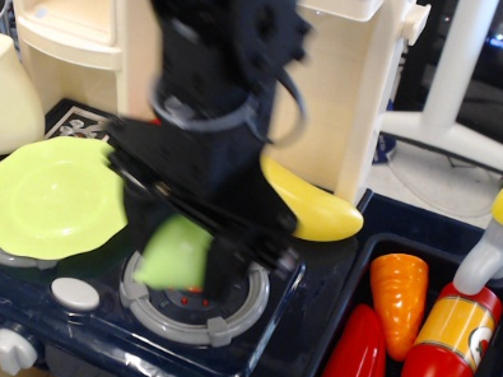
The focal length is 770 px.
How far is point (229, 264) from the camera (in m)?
0.33
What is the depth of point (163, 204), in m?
0.37
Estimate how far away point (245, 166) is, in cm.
33.4
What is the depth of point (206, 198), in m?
0.32
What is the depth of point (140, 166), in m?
0.35
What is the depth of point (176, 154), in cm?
31.5
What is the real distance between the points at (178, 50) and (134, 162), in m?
0.08
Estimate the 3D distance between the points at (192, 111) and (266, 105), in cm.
4.3
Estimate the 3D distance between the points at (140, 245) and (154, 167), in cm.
5.7
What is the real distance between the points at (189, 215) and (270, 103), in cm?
6.3
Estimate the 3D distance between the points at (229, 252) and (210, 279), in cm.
2.9
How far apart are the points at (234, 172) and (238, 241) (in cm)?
2.9
